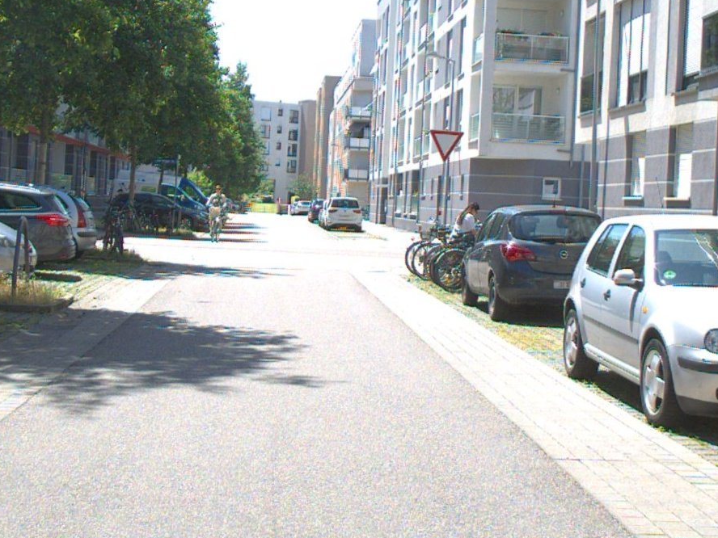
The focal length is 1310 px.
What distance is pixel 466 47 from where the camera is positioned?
5150 cm

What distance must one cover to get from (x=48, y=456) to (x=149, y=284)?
14230 mm

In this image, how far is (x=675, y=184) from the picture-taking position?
2504 cm

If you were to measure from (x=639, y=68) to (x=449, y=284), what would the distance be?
8210mm

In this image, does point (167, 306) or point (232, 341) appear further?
point (167, 306)

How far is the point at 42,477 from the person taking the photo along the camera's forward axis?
687 cm

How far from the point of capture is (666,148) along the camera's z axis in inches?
993

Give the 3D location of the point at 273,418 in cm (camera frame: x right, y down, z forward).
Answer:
(-58, 97, 889)

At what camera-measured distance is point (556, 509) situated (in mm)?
6480

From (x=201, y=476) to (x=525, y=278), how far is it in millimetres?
10287

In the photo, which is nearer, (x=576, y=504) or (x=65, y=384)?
(x=576, y=504)

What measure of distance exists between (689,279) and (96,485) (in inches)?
239

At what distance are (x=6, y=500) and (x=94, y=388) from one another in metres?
3.73

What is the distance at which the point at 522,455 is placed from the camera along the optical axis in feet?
25.5

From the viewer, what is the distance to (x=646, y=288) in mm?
9847

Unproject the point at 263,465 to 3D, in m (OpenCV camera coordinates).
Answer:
(-0.55, 1.07, 7.48)

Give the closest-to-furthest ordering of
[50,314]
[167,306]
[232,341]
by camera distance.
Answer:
1. [232,341]
2. [50,314]
3. [167,306]

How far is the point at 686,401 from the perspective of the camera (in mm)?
9041

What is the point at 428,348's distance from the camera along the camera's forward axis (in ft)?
44.1

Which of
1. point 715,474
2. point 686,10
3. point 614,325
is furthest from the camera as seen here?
point 686,10

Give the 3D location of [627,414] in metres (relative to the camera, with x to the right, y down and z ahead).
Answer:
(1.95, 1.01, 9.64)

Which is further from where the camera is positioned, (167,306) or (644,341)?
(167,306)

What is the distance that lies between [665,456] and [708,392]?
97 cm
